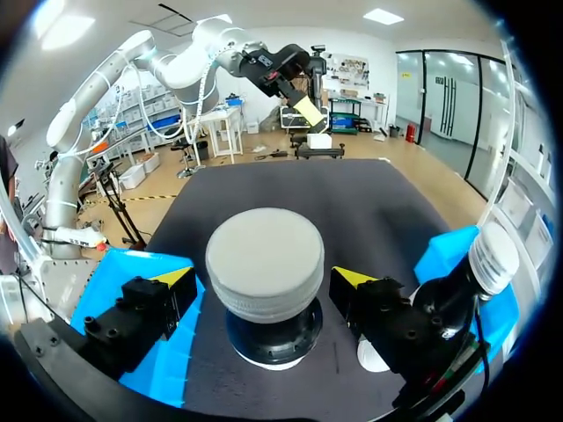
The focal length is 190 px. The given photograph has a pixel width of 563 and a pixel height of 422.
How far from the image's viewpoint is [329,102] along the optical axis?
129.32 inches

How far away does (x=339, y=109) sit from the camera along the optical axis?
137.80 inches

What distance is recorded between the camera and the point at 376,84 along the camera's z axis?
320.8 centimetres

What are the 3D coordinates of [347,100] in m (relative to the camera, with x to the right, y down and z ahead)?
(1.641, -2.255, 3.280)

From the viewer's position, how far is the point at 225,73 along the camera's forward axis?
3160 millimetres

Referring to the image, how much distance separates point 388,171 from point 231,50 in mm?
543

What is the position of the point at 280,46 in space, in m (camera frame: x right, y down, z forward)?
(0.190, -3.361, 2.831)

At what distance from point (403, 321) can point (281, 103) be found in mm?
3966

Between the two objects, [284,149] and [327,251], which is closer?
[327,251]

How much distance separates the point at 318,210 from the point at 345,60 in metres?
4.43

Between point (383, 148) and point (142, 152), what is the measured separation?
508.3 centimetres

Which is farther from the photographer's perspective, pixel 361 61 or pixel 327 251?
pixel 361 61

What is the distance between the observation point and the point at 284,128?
359.5cm

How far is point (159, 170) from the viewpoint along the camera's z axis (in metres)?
2.58

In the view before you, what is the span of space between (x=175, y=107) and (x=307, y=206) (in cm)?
442.5

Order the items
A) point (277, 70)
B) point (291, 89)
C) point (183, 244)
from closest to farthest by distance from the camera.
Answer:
point (291, 89) < point (277, 70) < point (183, 244)

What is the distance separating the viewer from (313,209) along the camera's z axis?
38.4 centimetres

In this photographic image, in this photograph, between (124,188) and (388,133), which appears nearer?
(124,188)

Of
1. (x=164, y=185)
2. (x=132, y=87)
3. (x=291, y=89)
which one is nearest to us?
(x=291, y=89)

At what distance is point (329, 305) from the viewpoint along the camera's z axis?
21.6 cm

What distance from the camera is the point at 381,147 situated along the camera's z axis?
2792 millimetres

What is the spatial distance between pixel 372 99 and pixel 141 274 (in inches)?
193.59

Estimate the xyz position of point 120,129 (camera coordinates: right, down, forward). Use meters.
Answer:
(-2.515, -1.271, 2.137)
